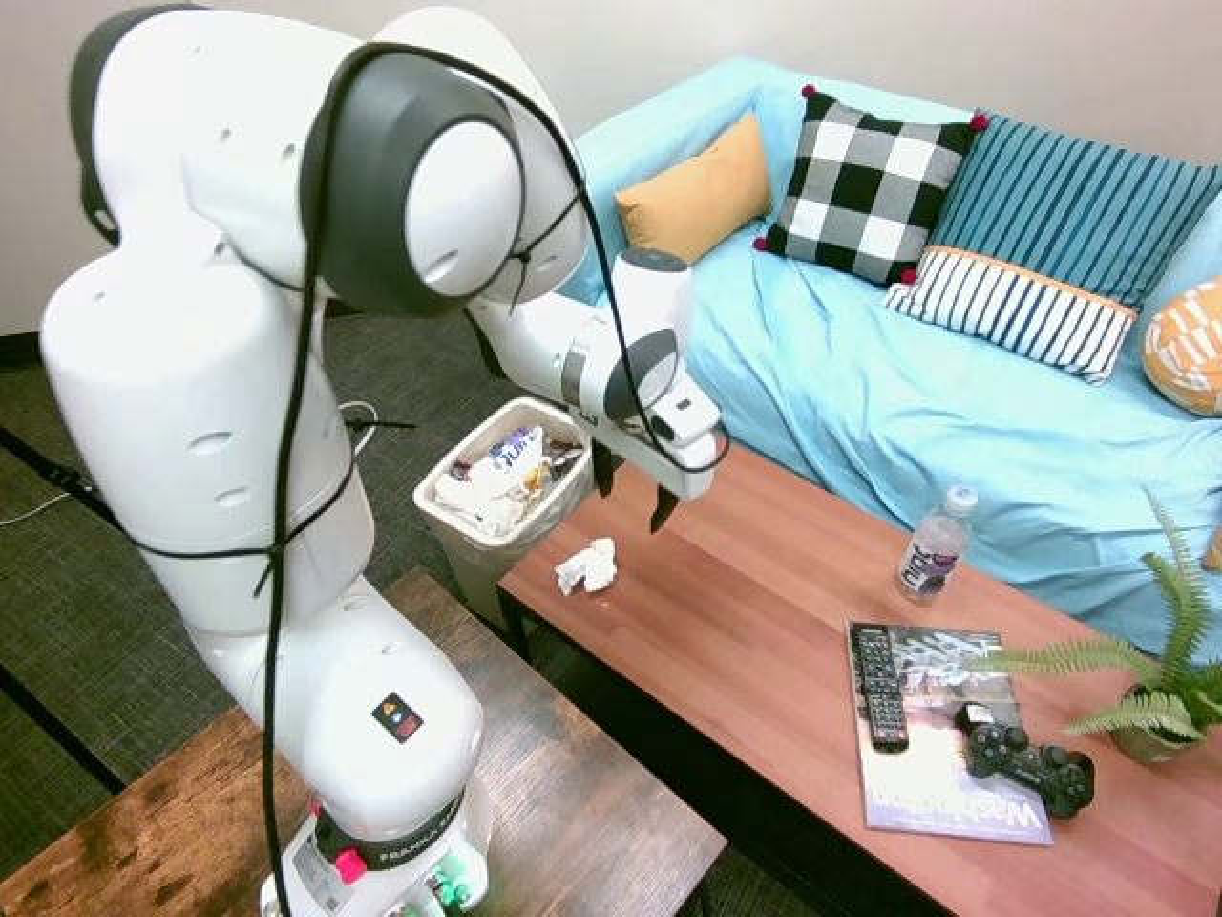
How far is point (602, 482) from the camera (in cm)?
95.9
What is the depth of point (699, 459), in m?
0.806
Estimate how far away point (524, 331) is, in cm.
70.3
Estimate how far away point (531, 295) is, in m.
0.518
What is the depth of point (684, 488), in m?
0.820
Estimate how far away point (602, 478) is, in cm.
95.5
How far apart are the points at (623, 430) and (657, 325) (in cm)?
18.1
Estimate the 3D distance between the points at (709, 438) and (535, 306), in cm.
24.0
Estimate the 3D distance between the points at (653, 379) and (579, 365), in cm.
7.5
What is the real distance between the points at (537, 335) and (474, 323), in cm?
5.9
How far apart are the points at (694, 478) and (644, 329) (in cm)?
19.3
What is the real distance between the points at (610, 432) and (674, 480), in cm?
10.5
